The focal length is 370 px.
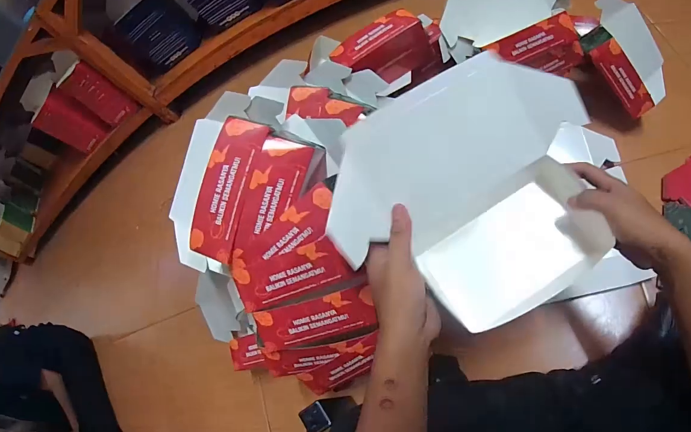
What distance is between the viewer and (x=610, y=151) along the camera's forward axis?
1.898ft

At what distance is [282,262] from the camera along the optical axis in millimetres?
437

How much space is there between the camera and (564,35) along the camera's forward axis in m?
0.502

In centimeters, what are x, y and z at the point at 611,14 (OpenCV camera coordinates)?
(48.9, -44.1, 52.4)

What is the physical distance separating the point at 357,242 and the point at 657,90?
752mm

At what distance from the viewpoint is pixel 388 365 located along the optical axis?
318 millimetres

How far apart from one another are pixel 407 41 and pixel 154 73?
1.092 meters

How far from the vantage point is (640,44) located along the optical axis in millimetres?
535

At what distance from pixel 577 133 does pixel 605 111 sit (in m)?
0.130

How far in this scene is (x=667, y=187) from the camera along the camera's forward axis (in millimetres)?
513

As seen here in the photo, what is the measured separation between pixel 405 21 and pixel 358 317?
0.533 meters

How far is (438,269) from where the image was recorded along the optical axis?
397 millimetres

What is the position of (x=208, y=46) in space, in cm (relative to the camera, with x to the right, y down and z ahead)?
(-53.7, -62.3, 120.6)

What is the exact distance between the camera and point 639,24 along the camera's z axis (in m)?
0.524

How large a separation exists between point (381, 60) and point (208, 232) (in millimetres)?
438

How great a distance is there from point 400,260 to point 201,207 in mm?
255

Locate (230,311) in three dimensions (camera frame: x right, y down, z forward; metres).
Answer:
(-0.243, 0.183, 0.718)

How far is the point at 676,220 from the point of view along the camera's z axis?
0.473m
